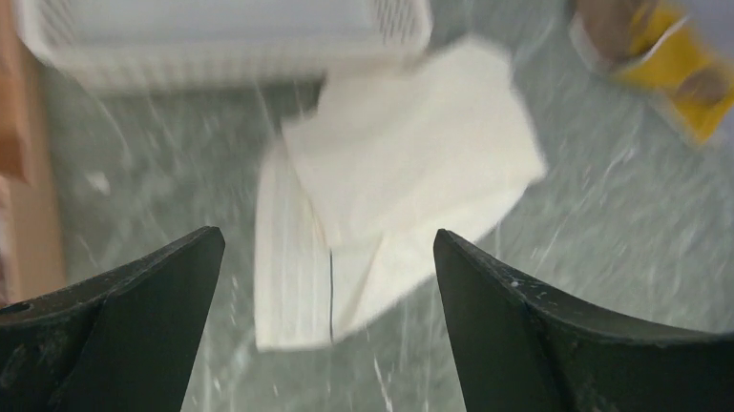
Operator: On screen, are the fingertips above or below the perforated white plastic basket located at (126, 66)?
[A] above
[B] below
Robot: B
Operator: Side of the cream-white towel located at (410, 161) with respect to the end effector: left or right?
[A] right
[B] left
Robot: A
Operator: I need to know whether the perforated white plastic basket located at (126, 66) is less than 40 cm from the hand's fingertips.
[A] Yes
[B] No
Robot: A
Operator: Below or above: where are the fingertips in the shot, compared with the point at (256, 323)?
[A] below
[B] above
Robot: B
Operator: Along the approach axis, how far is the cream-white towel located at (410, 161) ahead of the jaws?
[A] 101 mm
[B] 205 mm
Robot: B
